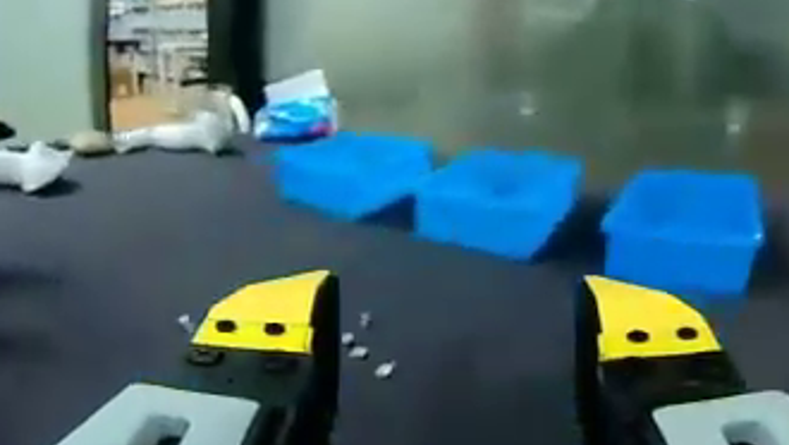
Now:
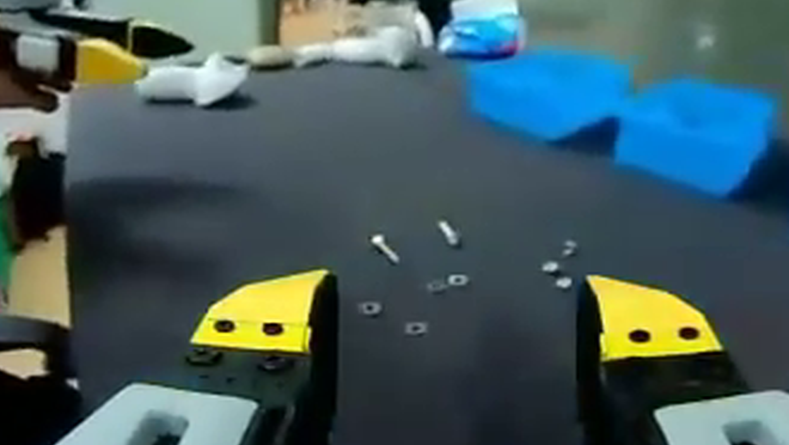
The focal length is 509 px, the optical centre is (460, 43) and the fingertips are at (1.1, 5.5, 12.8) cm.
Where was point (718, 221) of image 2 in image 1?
[521, 282]
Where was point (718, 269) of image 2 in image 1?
[518, 328]
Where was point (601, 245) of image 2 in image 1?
[399, 314]
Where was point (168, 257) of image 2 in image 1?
[12, 342]
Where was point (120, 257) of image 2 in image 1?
out of view
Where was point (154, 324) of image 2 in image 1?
[6, 408]
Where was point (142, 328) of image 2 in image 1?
out of view
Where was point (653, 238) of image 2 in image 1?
[454, 303]
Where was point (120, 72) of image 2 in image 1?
out of view
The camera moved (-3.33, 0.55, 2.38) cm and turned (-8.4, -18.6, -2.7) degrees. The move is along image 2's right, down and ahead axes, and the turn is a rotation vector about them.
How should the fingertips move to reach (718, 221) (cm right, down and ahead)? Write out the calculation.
Match in image 1: (521, 282)
Lens distortion: too large to triangulate
Estimated depth ≈ 31.3 cm
Right of the camera ≈ 18.3 cm
Down from the camera ≈ 12.7 cm
Offset = (right, down, depth) - fingertips = (18.3, 12.7, 31.3) - (1.1, 5.5, 12.8) = (17.2, 7.2, 18.5) cm
Between the fingers? no
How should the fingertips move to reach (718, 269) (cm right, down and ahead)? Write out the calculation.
Match in image 1: (518, 328)
Lens distortion: too large to triangulate
Estimated depth ≈ 25.7 cm
Right of the camera ≈ 15.6 cm
Down from the camera ≈ 13.7 cm
Offset = (right, down, depth) - fingertips = (15.6, 13.7, 25.7) - (1.1, 5.5, 12.8) = (14.5, 8.2, 12.9) cm
Between the fingers? no
